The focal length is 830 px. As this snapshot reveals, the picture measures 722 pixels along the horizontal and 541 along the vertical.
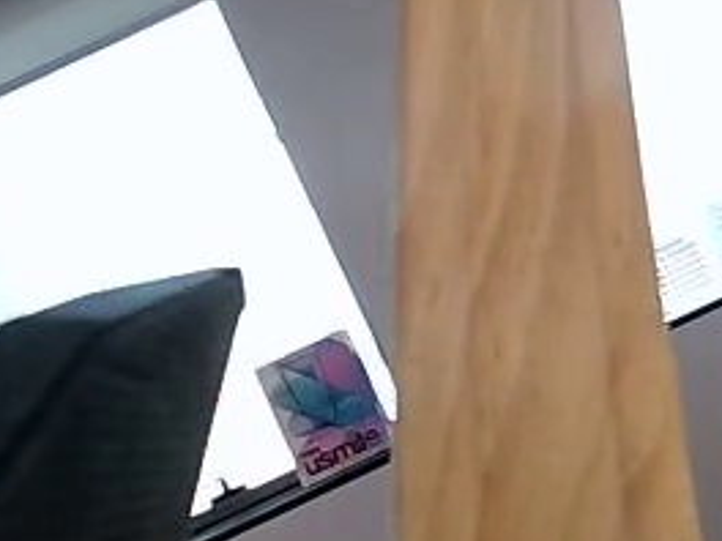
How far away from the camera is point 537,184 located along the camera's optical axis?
86mm

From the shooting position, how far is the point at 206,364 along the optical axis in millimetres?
88

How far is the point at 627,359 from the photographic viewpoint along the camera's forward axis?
3.08 inches

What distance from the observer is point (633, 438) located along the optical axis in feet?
0.257

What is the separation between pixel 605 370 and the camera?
7.8cm

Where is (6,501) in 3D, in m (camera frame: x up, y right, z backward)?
(-0.016, -0.024, -0.061)

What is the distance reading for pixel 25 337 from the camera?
7.3 centimetres

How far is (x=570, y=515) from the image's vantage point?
0.077 metres

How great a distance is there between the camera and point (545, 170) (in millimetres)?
87

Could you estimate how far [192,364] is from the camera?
0.085 m
